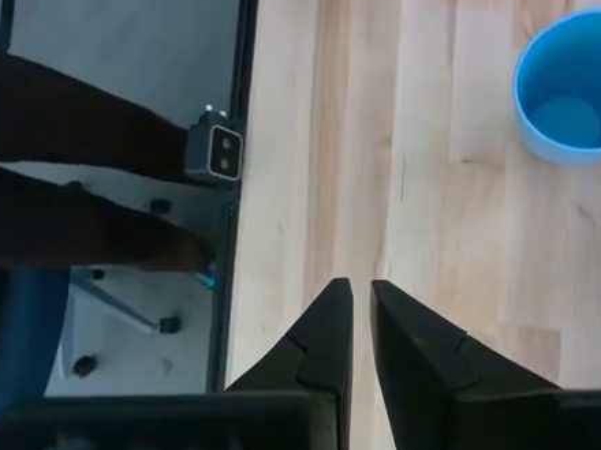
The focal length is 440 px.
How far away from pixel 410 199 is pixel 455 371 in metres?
0.308

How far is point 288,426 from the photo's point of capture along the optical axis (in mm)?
36

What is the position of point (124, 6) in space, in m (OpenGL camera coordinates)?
(-0.588, 0.738, -1.523)

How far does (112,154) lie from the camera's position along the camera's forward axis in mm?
913

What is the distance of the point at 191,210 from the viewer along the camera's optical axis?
1354 mm

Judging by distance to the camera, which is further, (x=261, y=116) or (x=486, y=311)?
(x=261, y=116)

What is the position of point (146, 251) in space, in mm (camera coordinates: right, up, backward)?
(-349, -61, -1041)

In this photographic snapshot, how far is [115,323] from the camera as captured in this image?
1483 millimetres

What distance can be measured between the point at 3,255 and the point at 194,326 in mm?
655

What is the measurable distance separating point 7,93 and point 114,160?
0.239 meters

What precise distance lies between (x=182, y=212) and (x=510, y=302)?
116.6 centimetres

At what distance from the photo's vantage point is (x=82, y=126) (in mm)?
833

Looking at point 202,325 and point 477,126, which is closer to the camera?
point 477,126

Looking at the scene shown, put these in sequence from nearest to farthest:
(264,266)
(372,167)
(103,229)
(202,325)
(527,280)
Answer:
(527,280)
(372,167)
(264,266)
(103,229)
(202,325)

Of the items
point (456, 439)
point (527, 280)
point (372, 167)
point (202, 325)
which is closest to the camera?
point (456, 439)

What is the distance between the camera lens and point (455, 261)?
0.344m

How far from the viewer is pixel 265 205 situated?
0.413m

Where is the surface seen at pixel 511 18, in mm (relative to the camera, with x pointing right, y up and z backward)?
(167, 164, -340)

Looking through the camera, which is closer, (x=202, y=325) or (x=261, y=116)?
(x=261, y=116)

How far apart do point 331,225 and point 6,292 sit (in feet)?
2.751

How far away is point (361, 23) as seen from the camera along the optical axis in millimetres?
389

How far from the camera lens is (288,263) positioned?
399 mm

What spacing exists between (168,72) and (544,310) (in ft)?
4.498
